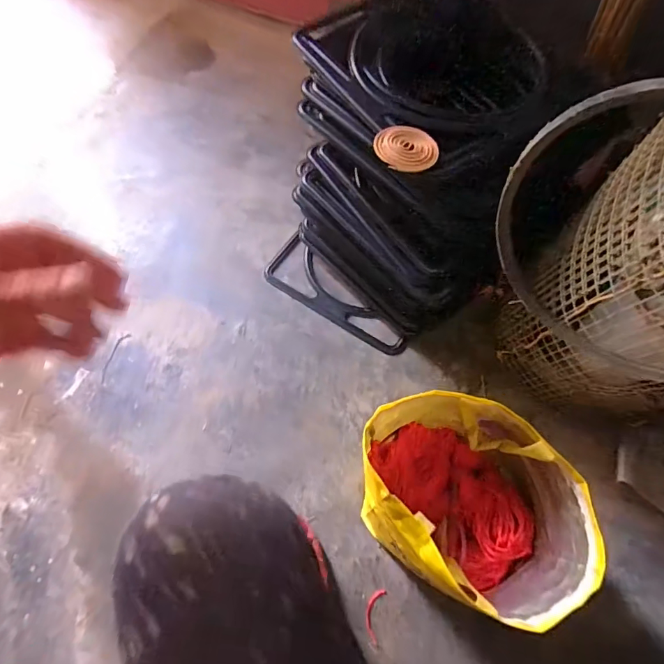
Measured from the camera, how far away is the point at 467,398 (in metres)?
0.53

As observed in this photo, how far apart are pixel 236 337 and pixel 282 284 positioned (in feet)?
0.47

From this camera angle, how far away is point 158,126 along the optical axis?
111.6cm

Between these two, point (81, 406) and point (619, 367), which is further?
point (81, 406)

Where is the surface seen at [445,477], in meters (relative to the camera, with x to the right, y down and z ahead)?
(0.172, 0.221, 0.672)

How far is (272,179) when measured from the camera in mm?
1091

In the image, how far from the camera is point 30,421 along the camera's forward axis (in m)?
0.80

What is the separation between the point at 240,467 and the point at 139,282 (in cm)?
43.0

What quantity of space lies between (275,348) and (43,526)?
0.49 m

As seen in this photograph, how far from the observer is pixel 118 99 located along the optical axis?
1.15m

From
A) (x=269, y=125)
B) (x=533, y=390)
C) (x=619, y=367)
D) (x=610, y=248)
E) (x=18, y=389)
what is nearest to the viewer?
(x=610, y=248)

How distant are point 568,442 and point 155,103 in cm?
122.7

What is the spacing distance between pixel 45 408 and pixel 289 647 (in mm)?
729

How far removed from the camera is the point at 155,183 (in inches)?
40.71

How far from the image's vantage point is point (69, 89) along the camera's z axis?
5.419ft

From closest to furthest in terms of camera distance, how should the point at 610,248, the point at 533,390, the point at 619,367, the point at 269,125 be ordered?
the point at 610,248 → the point at 619,367 → the point at 533,390 → the point at 269,125

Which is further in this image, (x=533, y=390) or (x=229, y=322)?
(x=229, y=322)

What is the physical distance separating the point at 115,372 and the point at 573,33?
101.2 cm

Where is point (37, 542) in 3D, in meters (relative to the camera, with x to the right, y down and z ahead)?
(-0.486, 0.347, 0.729)

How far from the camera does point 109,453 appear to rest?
776 millimetres

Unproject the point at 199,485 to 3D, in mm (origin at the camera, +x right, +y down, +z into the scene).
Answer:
(-98, 113, 325)

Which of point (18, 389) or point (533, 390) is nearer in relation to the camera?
point (533, 390)

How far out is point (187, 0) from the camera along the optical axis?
198.0cm
